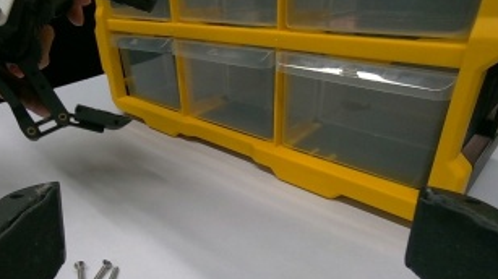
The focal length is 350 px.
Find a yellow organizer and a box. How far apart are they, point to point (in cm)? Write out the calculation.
Yellow organizer: pixel (320, 81), depth ≈ 25.5 cm
Box: pixel (365, 109), depth ≈ 23.9 cm
Offset across the image ≈ 3.4 cm
Depth offset = 25.5 − 23.9 = 1.6 cm
Total distance = √(offset across the image² + depth offset²) = √(3.4² + 1.6²) = 3.8 cm
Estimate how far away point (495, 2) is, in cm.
16.5
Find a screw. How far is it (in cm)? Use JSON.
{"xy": [104, 261], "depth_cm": 23.3}
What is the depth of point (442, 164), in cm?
20.6
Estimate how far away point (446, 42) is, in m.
0.19
